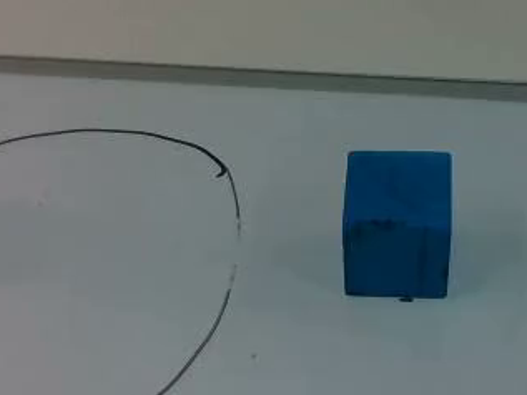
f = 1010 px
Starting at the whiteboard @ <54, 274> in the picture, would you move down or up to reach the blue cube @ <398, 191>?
up
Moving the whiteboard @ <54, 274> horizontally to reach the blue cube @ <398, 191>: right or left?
right
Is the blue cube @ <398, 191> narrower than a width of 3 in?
yes
